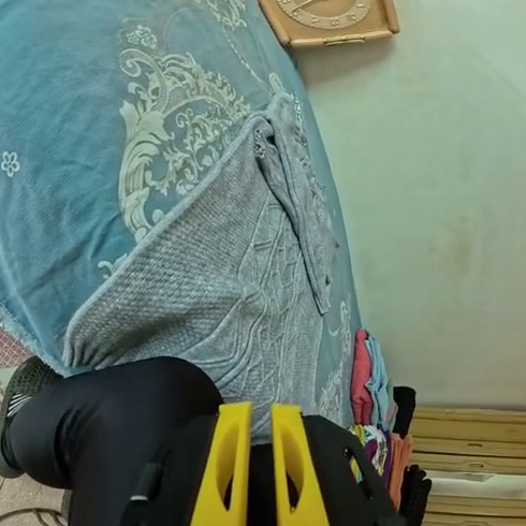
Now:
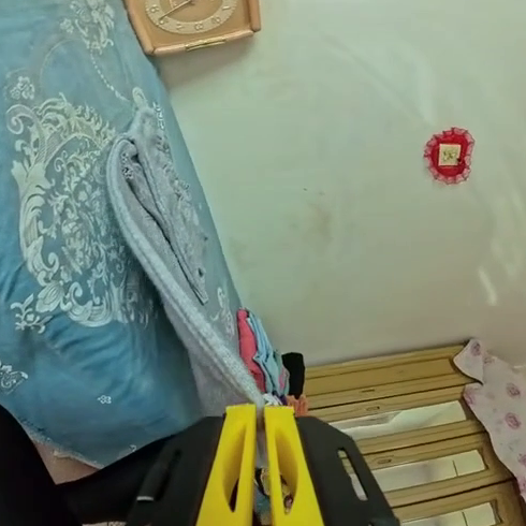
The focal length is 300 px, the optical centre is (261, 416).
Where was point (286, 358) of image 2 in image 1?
[397, 390]
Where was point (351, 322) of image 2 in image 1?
[473, 366]
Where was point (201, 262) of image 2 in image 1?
[329, 269]
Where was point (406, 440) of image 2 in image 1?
[498, 508]
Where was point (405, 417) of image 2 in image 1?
[501, 481]
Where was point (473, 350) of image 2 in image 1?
out of view
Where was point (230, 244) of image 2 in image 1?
[360, 258]
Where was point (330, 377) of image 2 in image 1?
[439, 421]
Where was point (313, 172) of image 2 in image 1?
[456, 193]
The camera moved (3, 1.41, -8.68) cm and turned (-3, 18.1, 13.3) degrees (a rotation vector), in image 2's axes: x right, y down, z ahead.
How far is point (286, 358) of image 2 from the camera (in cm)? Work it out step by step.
Match in image 1: (397, 390)
Lens distortion: too large to triangulate
Depth ≈ 184.2 cm
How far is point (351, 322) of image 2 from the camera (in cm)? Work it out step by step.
Match in image 1: (473, 366)
Lens distortion: too large to triangulate
Depth ≈ 193.1 cm
